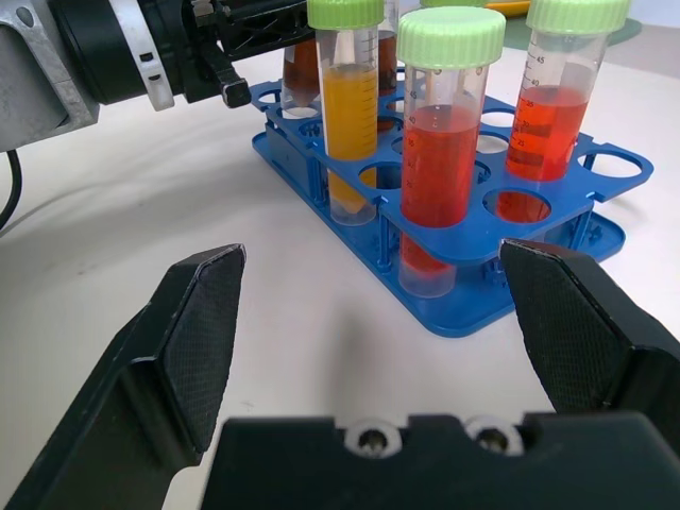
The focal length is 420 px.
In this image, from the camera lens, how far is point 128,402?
0.197 feet

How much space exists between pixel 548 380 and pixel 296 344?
0.387 feet

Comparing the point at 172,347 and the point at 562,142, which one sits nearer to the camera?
the point at 172,347

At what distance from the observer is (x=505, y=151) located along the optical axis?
0.21 metres

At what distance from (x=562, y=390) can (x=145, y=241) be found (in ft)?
0.77

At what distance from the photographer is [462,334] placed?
17.8cm

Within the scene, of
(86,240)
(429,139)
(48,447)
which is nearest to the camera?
(48,447)

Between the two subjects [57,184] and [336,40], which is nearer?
[336,40]

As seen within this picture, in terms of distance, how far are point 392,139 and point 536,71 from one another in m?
0.08

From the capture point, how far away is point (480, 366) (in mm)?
169

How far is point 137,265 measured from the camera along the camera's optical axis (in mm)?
233

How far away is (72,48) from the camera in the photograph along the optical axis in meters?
0.17

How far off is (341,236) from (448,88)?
0.12m

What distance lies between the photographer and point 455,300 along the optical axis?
0.619 feet

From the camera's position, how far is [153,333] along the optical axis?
2.54 inches

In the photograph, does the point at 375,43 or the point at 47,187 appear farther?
the point at 47,187

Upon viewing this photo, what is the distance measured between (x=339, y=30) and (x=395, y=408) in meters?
0.15

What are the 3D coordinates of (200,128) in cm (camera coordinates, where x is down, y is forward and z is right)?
(-11.1, 36.6, -12.0)

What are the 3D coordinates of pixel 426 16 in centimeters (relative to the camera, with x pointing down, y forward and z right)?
(-7.4, 12.9, 2.7)

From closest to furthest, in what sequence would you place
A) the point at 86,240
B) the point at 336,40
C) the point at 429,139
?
1. the point at 429,139
2. the point at 336,40
3. the point at 86,240

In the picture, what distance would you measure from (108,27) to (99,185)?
16.2 centimetres

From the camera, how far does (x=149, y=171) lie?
0.31 m

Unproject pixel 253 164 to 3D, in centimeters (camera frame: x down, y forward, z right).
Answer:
(-6.8, 31.4, -6.3)
